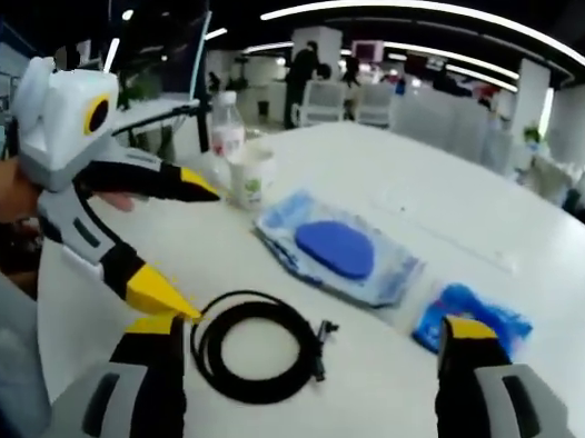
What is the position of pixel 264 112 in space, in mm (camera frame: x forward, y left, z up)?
(4367, 589, 2117)

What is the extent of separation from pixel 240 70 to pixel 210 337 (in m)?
5.570

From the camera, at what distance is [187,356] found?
0.578ft

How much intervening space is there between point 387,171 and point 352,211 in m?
0.223

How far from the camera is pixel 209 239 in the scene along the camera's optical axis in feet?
1.030

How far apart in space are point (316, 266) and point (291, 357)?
4.54 inches

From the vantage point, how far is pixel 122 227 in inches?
12.90

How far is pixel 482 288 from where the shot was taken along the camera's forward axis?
0.760 feet

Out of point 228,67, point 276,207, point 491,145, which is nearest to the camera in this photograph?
point 276,207

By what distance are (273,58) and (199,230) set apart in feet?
17.908

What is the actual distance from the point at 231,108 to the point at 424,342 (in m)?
0.437

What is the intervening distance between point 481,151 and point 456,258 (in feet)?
2.979

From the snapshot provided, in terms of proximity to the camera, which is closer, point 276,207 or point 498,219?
point 276,207

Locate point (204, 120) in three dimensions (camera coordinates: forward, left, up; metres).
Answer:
(0.685, 0.292, 0.318)

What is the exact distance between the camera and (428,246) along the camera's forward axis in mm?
307

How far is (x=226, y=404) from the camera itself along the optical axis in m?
0.144

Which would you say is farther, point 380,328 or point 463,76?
point 463,76

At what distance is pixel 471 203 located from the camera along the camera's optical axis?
16.45 inches

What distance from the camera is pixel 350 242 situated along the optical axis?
29.3 cm

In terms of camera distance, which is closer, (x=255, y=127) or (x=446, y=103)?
(x=446, y=103)

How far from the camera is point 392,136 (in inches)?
33.21

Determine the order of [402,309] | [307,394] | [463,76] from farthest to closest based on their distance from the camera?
[463,76] > [402,309] > [307,394]

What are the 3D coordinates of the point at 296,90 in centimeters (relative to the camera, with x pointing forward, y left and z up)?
(275.7, -3.1, 167.3)
